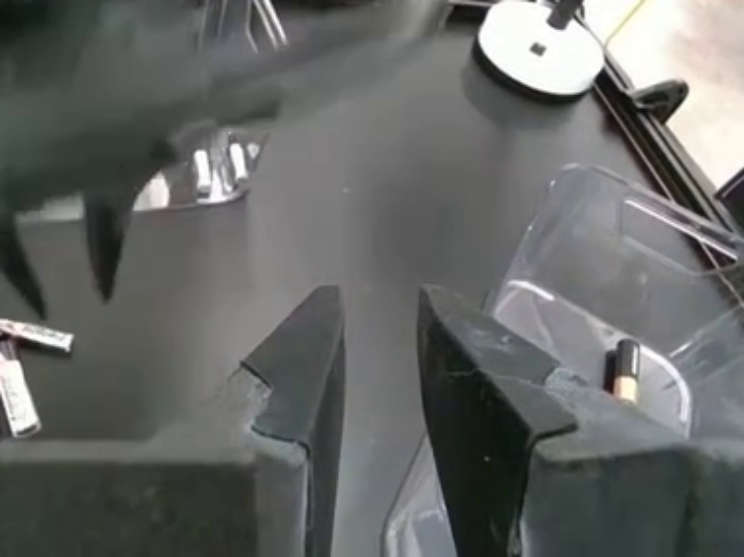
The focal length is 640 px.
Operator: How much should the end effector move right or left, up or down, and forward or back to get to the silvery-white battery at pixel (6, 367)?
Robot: 17.1 cm left; 13.9 cm down; 18.5 cm forward
